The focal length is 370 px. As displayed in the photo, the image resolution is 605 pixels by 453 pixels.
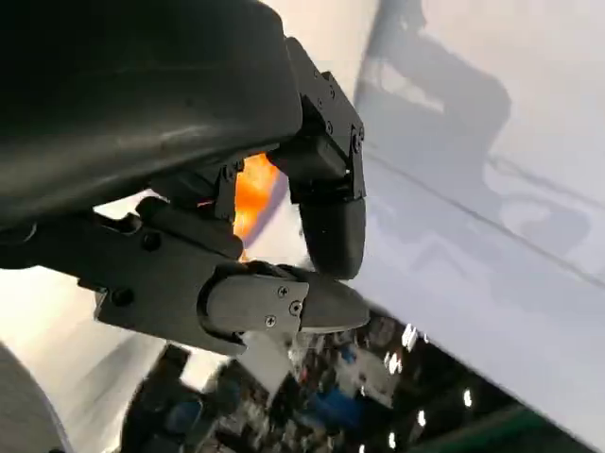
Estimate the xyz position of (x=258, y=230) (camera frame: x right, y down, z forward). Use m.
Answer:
(-0.056, 0.003, 0.426)

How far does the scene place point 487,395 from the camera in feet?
9.40

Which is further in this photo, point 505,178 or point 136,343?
point 505,178

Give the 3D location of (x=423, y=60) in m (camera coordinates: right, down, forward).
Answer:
(0.152, -0.222, 0.489)

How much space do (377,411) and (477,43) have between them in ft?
10.69

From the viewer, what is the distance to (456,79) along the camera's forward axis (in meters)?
0.48

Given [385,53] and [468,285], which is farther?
[468,285]

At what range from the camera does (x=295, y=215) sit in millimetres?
649

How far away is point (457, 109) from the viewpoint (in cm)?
50.8

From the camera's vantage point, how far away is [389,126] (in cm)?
58.1

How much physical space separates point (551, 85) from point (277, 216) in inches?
14.99

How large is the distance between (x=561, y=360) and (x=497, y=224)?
1.069 ft

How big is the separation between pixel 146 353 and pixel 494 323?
0.63 meters

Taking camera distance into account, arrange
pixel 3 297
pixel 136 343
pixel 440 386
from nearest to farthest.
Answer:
pixel 3 297 → pixel 136 343 → pixel 440 386

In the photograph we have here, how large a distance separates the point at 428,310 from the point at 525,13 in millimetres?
576

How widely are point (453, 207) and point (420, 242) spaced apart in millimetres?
107

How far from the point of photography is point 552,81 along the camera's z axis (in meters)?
0.43

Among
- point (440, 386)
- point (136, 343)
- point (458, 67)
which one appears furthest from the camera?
point (440, 386)

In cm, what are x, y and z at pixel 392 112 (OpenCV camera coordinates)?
(12.9, -17.5, 56.3)

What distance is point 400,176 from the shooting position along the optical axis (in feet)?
2.07

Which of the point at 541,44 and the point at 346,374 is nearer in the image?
the point at 541,44

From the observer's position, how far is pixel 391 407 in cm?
313.5

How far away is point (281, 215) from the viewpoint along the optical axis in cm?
56.4
